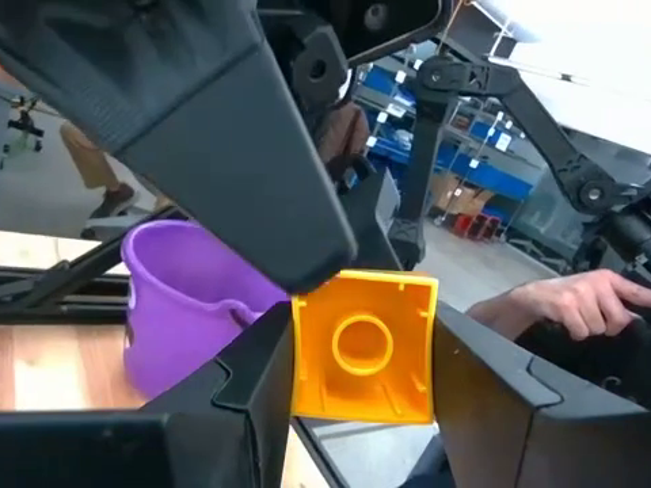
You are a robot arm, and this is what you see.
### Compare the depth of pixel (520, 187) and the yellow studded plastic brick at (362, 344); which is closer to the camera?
yellow studded plastic brick at (362, 344)

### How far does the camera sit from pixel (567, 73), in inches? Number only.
198.0

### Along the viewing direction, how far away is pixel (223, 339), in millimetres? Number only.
345

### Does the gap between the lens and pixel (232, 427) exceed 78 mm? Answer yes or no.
No.

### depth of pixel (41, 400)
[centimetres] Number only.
35.1

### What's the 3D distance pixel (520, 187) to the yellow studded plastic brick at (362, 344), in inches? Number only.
231.1

